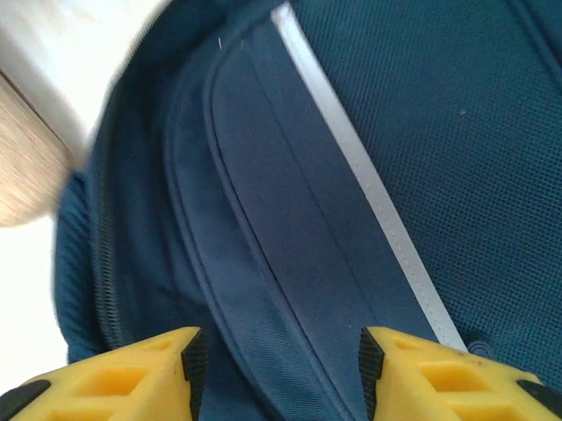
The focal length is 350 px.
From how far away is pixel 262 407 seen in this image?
0.552 ft

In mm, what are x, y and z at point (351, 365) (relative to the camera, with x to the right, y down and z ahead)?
(31, 67, 153)

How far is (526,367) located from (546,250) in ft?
0.17

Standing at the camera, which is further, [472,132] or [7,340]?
[7,340]

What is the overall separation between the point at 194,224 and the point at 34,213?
9.3 cm

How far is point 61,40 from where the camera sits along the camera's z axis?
0.20 m

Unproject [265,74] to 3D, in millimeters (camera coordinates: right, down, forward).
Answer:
(-7, -63, 156)

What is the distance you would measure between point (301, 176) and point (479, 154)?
0.08 meters

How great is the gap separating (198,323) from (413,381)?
0.406 ft

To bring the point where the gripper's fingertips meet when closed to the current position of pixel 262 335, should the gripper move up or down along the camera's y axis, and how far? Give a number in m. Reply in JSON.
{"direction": "down", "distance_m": 0.021}

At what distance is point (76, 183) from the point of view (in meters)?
0.15

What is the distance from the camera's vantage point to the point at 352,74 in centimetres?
15.6

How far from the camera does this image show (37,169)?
0.17 m

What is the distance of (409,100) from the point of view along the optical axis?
0.15 meters

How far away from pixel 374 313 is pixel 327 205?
0.05 meters

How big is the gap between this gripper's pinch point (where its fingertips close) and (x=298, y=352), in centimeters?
7.3

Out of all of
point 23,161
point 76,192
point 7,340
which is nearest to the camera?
point 76,192

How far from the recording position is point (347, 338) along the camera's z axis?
0.15 metres

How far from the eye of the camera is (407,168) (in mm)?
154

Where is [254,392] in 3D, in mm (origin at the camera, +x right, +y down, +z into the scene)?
(-13, 86, 166)

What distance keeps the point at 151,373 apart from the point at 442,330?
13.2cm

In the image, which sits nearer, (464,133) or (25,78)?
(464,133)

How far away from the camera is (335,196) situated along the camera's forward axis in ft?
0.51

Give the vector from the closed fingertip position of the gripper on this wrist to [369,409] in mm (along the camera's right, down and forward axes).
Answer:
(22, 14, -7)

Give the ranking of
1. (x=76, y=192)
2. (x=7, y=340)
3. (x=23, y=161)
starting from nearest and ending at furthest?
(x=76, y=192)
(x=23, y=161)
(x=7, y=340)

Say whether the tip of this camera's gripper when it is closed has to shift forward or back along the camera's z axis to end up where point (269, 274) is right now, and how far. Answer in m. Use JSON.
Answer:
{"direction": "forward", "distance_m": 0.062}
